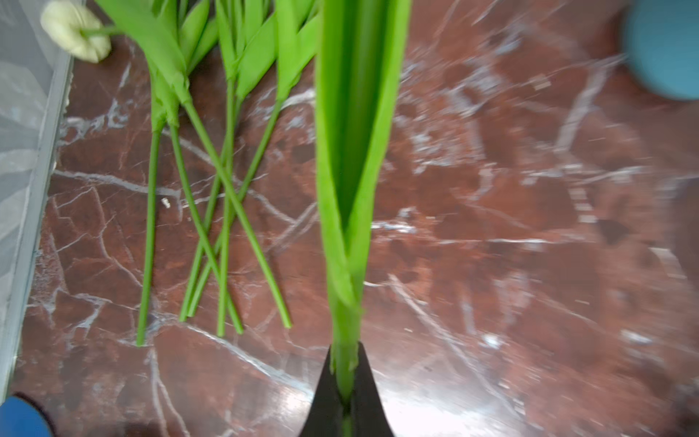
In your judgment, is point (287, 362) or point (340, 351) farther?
point (287, 362)

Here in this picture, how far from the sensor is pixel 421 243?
199 millimetres

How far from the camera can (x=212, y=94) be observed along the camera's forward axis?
0.675 ft

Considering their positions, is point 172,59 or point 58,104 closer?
point 172,59

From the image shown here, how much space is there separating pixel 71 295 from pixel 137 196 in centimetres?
8.9

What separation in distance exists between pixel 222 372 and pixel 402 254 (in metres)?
0.167

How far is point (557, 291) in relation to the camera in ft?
0.642

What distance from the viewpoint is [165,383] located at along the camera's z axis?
0.628ft

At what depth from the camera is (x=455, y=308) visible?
19.5 centimetres

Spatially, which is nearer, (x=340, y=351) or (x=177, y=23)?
(x=340, y=351)

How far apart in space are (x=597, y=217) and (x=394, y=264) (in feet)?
0.561

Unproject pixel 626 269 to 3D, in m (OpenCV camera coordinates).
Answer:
(0.225, 0.039, 0.197)

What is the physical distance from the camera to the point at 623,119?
8.08 inches

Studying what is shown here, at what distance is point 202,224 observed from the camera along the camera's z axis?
196mm

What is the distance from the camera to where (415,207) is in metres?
0.201

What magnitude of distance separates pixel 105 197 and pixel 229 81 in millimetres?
136

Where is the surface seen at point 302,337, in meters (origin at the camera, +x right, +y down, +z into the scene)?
(-0.036, 0.089, 0.194)
